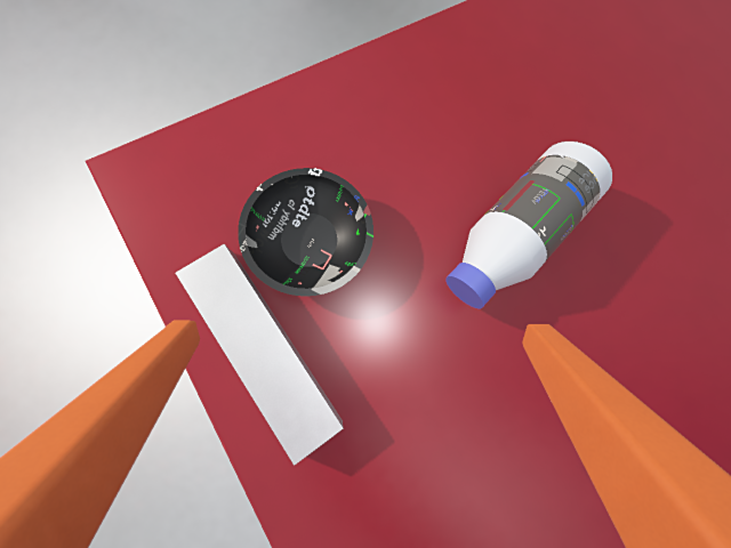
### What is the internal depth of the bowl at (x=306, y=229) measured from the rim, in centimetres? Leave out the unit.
2.2

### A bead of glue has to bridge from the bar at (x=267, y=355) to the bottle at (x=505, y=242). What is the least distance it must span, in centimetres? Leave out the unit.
10.9

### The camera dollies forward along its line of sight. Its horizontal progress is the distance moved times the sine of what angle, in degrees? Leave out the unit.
13

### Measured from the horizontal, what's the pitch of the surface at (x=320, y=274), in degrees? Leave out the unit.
41

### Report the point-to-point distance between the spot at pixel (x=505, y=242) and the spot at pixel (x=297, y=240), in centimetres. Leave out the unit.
14.0

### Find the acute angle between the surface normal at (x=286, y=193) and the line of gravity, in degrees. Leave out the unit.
49

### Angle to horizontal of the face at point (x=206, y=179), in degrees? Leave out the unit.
0

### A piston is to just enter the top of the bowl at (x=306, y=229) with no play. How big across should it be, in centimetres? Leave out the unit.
7.9

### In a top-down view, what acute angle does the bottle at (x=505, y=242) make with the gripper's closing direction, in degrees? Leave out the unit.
46

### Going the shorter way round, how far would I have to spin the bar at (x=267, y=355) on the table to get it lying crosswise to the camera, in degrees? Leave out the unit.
55

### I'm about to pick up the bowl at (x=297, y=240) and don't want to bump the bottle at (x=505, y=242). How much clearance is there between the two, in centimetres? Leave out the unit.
5.4

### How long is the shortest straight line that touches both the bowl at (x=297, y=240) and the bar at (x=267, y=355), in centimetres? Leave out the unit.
0.6

